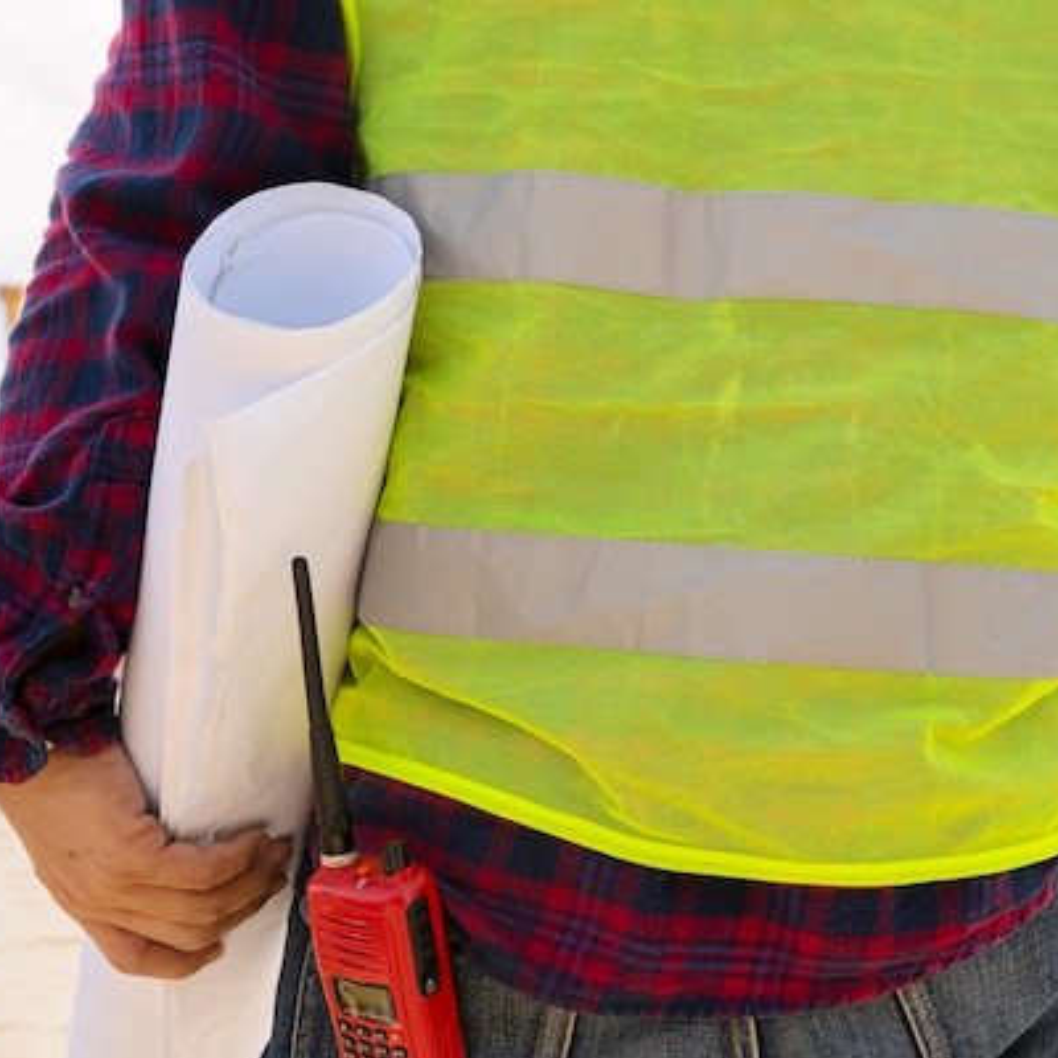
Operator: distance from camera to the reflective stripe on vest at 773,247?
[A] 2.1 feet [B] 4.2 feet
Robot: B
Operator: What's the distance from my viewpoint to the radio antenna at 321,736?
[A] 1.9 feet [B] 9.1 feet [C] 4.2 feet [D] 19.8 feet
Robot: C
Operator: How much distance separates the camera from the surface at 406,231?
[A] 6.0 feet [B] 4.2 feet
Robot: B
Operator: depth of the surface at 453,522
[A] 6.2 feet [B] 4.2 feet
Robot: B
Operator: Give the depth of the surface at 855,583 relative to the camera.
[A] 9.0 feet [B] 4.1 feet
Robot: B
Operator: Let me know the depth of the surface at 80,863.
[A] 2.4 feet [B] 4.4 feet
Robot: B
